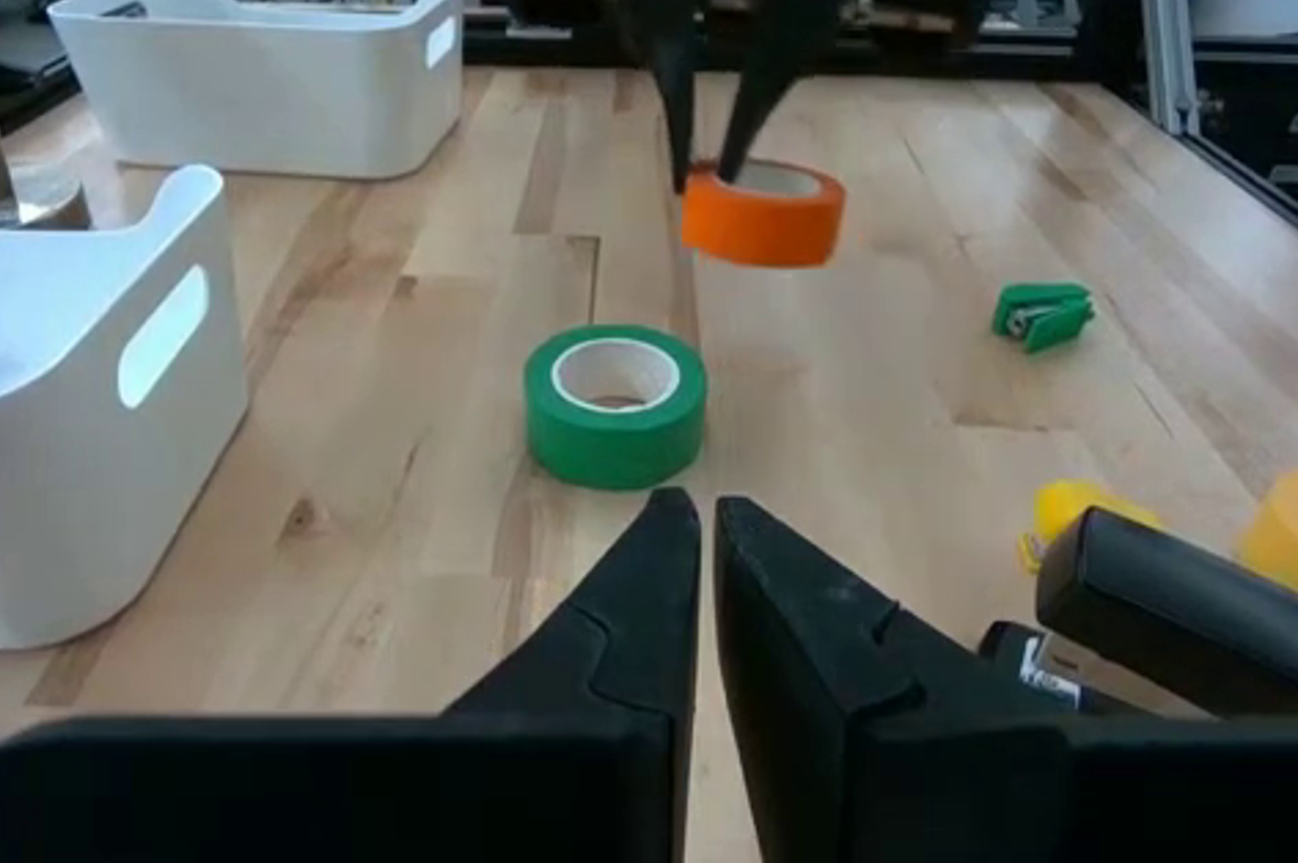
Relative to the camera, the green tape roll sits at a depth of 12.5 inches.
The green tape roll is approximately 2.2 inches in width.
